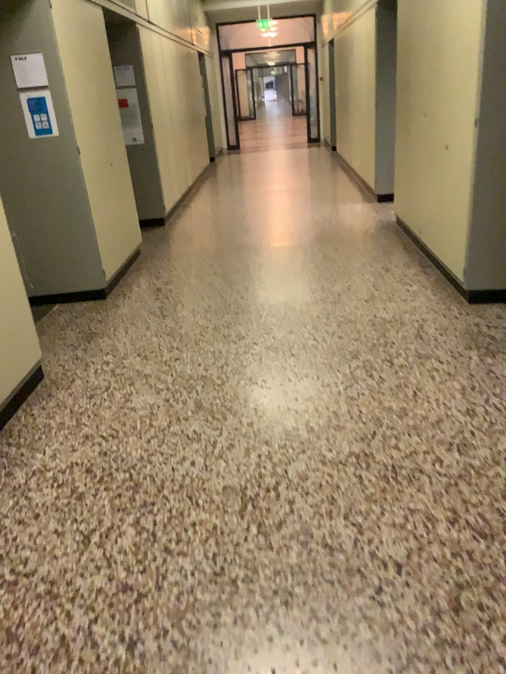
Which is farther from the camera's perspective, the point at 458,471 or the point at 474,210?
the point at 474,210

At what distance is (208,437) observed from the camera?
2.61m

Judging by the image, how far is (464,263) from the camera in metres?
3.61

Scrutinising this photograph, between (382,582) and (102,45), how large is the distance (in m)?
4.57

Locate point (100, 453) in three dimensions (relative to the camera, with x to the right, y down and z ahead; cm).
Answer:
(-69, 56, 256)

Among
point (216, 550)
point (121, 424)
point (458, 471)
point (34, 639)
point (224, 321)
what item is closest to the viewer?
point (34, 639)

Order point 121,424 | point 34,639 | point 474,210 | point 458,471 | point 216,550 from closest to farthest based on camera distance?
1. point 34,639
2. point 216,550
3. point 458,471
4. point 121,424
5. point 474,210

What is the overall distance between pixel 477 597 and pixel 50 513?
1.56 metres

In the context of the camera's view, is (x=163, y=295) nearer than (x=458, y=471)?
No

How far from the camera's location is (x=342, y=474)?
7.48ft

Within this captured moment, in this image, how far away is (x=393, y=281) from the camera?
4.37 metres

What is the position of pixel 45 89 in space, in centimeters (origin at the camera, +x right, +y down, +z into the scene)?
(-142, -165, 384)

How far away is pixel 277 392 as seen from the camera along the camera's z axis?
9.66ft

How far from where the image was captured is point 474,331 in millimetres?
3422

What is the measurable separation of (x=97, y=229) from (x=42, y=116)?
34.2 inches

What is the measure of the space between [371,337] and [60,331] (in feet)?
7.08

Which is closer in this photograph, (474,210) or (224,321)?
(474,210)

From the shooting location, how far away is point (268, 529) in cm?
203

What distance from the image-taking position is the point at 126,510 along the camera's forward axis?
7.15ft

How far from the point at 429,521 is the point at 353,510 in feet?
0.89

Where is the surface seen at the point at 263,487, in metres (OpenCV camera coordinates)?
(0.05, 0.63, 2.25)

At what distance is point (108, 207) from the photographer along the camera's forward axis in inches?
178

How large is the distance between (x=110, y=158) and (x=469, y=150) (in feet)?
9.10
